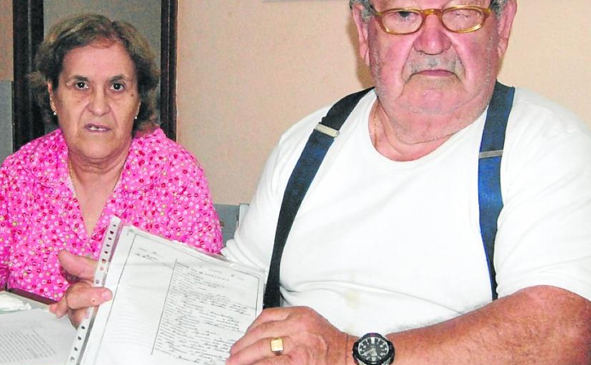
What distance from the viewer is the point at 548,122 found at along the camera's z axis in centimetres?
131

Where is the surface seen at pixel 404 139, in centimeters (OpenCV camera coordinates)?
(21, -8, 146)

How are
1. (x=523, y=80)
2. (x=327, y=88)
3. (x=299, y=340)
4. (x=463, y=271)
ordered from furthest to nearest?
(x=327, y=88) → (x=523, y=80) → (x=463, y=271) → (x=299, y=340)

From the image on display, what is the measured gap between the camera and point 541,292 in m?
1.14

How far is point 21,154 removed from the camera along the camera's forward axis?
1.98m

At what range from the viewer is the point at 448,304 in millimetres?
1315

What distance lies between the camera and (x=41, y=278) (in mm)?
1855

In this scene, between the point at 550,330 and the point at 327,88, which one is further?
the point at 327,88

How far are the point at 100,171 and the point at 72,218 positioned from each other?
0.14 metres

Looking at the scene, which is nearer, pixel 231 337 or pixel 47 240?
pixel 231 337

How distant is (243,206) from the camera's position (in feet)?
6.89

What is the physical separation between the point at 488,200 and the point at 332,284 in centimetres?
34

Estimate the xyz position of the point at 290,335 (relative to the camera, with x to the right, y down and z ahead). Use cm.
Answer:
(-1, 22, 109)

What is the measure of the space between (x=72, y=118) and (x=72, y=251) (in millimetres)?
329

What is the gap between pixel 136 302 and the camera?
1.08 meters

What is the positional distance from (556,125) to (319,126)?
0.47 meters

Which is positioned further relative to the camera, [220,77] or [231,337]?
[220,77]

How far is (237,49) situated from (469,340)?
155cm

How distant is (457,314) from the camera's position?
1.31 metres

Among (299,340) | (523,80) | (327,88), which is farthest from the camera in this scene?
(327,88)

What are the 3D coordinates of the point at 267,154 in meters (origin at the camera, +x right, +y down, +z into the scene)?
(-0.09, -0.09, 2.38)

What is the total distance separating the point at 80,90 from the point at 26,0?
63.5 inches

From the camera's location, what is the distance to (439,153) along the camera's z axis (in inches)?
54.3
